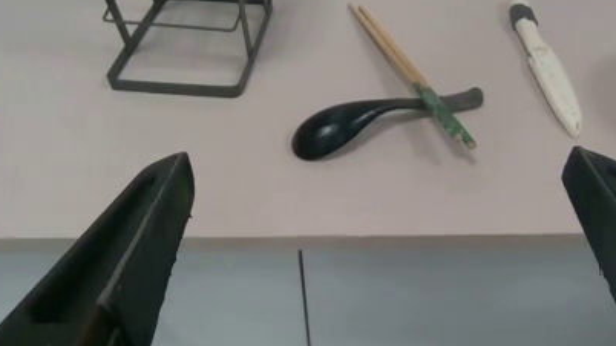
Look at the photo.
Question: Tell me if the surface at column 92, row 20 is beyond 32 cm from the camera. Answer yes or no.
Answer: Yes.

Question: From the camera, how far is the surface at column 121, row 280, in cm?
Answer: 8.8 cm.

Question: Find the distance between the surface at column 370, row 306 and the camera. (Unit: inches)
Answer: 17.6 in.

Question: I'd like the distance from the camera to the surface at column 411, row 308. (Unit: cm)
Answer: 44.7 cm.

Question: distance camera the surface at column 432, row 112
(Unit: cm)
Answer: 38.4 cm.

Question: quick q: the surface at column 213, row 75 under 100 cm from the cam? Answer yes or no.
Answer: Yes.

